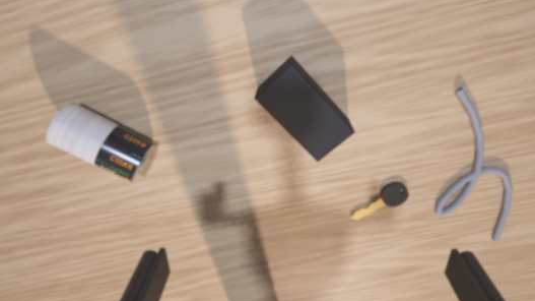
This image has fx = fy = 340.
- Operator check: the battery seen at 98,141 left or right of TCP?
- Left.
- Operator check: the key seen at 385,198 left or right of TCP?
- Right.
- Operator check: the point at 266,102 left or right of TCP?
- Left.
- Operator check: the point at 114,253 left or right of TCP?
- Left.
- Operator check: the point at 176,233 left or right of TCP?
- Left.
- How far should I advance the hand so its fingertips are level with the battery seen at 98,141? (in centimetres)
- About 11.1 cm.
